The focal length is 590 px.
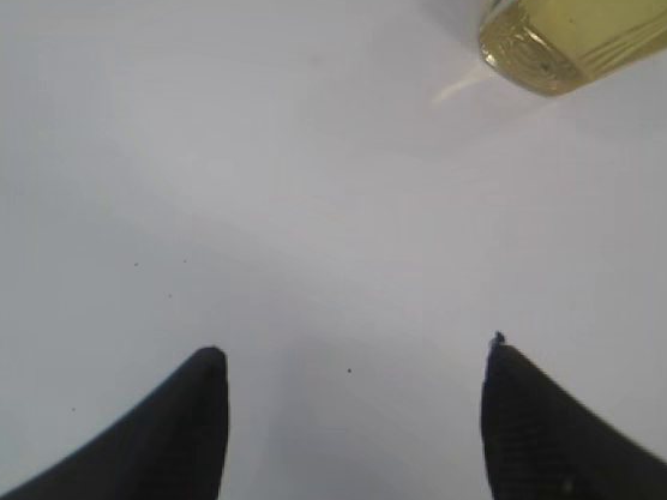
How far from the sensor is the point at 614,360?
31.0 cm

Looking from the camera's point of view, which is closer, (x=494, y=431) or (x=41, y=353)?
(x=494, y=431)

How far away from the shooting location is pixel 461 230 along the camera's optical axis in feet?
0.984

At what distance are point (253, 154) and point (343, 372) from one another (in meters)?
0.116

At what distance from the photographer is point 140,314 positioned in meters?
0.281

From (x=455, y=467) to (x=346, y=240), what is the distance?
12.6 centimetres

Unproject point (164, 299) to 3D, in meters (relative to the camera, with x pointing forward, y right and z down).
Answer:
(0.283, -0.080, 0.023)

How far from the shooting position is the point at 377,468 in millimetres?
295

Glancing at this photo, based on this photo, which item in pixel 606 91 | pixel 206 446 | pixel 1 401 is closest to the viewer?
pixel 206 446

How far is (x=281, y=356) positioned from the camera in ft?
0.949

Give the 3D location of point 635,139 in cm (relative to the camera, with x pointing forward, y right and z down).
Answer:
(31.1, 16.0, -5.9)

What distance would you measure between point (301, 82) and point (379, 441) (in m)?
0.182

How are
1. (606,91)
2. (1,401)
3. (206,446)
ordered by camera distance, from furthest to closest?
(606,91), (1,401), (206,446)

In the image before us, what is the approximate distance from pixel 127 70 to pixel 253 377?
0.517 ft

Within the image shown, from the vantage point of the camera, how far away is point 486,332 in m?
0.302

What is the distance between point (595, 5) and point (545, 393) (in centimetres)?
18.3

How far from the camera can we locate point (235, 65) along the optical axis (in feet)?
0.936

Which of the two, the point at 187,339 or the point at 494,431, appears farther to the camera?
the point at 187,339

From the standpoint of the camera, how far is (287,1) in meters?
0.288

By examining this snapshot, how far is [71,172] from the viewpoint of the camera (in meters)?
0.277

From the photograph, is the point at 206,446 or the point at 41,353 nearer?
the point at 206,446

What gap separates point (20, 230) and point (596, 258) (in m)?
0.283

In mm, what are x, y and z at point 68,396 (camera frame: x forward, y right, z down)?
(278, -121, 67)
